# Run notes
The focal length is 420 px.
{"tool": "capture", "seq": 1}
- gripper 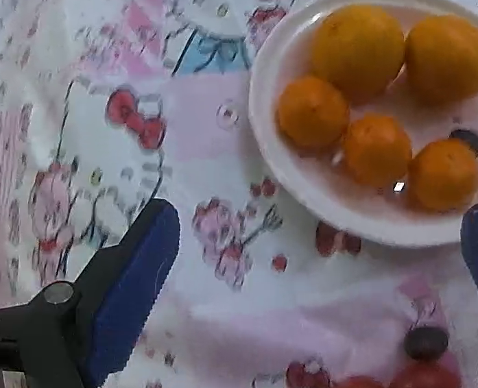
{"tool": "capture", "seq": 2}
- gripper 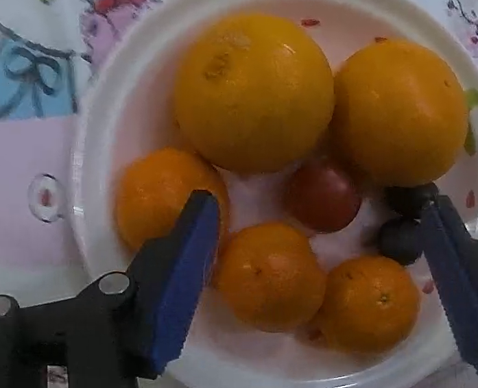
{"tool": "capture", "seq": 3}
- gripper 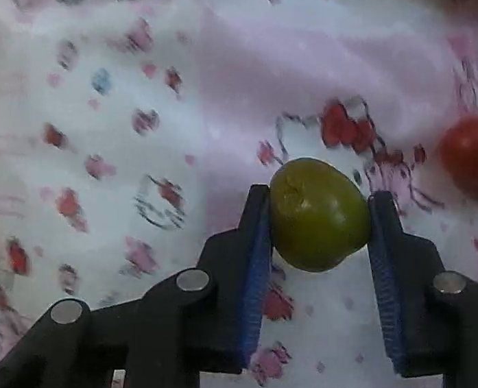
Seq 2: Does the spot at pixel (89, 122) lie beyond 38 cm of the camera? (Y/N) N.
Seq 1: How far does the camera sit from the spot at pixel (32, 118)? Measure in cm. 27.1 cm.
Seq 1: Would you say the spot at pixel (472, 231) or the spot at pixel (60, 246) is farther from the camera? The spot at pixel (60, 246).
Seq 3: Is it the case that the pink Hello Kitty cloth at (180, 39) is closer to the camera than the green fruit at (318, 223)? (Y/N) N.
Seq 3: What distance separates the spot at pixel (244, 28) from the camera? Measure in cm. 16.0 cm.
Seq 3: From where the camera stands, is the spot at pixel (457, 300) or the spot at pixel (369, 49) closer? The spot at pixel (457, 300).
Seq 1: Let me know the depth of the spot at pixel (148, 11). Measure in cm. 29.1 cm.
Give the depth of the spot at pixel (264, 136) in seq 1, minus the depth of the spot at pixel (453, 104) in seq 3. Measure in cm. 6.6 cm.
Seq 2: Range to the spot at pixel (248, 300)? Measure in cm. 14.7 cm.
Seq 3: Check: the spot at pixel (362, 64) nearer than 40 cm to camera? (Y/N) Y.
